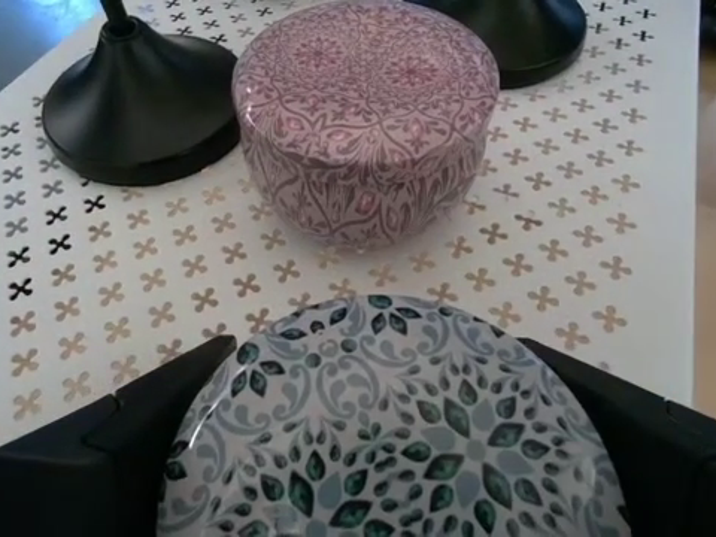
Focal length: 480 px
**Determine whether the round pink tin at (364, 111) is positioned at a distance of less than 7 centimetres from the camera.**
nope

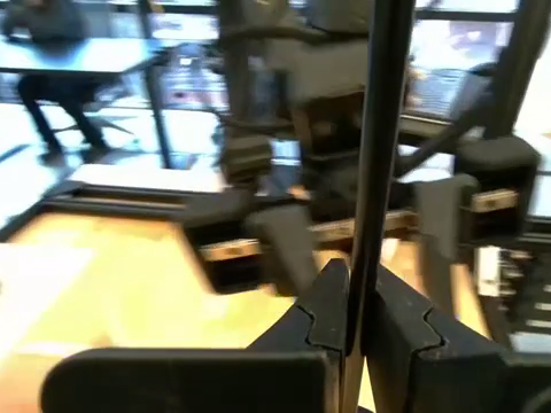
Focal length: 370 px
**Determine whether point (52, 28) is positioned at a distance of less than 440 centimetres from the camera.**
yep

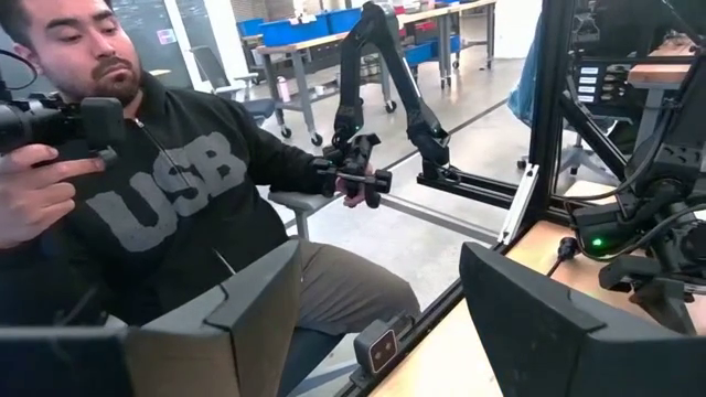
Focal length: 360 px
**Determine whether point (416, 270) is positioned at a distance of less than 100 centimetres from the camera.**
nope

